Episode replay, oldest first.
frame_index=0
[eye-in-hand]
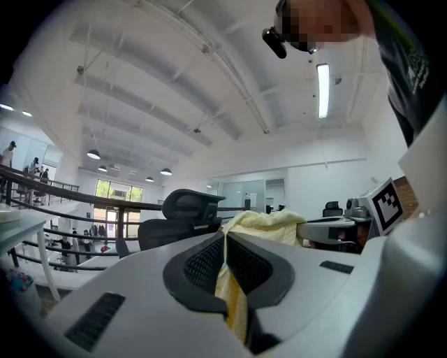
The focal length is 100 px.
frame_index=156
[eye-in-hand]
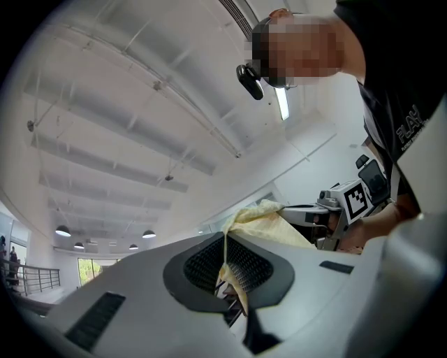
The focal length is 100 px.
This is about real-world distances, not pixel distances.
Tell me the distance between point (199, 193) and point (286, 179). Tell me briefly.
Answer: Looks like 323cm.
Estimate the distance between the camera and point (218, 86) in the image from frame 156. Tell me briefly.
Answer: 169cm.
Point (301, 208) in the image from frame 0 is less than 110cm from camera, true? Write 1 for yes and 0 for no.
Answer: 0
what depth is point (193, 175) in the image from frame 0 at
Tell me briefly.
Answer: Roughly 558cm from the viewpoint.
